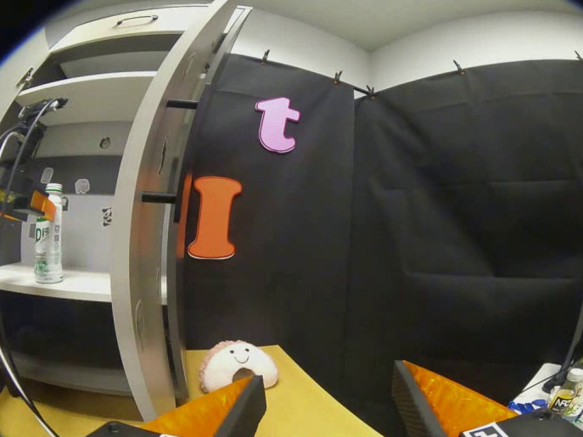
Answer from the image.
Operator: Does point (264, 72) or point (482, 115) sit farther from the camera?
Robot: Point (264, 72)
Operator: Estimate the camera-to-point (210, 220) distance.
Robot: Roughly 87.8 centimeters
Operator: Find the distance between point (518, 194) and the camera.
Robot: Roughly 61.1 centimeters
